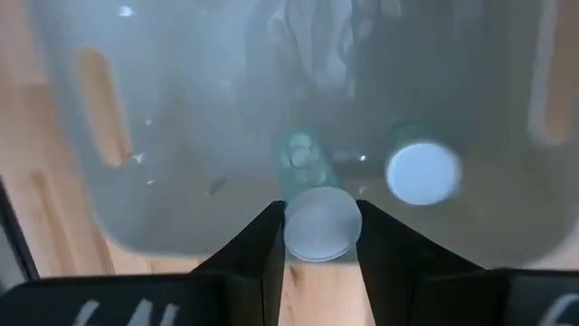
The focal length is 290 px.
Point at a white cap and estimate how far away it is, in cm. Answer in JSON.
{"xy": [322, 230], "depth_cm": 9.1}
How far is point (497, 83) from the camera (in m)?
0.154
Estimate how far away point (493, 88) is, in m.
0.155
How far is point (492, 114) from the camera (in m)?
0.159
